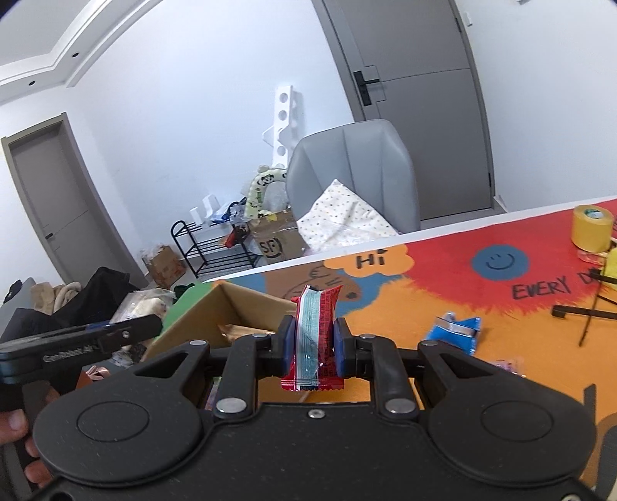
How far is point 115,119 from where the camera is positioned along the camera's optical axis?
190.1cm

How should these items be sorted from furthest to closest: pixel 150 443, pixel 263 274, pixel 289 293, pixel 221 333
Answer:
pixel 263 274 > pixel 289 293 > pixel 221 333 > pixel 150 443

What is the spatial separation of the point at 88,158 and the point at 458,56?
10.685ft

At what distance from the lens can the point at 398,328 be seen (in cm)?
35.3

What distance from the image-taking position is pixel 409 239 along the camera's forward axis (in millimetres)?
520

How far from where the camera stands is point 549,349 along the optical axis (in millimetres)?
231

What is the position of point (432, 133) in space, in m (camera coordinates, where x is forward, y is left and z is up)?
(1.677, -0.762, 0.794)

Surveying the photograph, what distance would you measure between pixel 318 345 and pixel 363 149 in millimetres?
974

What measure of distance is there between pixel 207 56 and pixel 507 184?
7.207ft

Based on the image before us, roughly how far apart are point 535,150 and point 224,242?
2.138 metres

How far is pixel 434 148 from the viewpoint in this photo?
1.729 m

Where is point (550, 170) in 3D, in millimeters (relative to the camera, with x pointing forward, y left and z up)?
(918, -1030, 368)

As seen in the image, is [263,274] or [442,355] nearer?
[442,355]

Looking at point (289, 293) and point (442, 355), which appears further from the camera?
point (289, 293)

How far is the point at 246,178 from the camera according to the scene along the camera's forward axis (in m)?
2.062

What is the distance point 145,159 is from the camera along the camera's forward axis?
209.0 centimetres

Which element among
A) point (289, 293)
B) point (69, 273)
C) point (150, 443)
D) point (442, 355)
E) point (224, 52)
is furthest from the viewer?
point (69, 273)

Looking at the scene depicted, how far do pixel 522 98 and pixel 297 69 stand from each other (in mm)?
1351

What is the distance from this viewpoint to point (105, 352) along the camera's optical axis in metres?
0.139

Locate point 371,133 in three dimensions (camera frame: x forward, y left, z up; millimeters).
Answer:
(958, -196, 432)

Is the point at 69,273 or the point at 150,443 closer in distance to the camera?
the point at 150,443

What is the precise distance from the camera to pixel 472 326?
0.934ft

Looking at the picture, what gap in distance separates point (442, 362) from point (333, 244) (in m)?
0.940
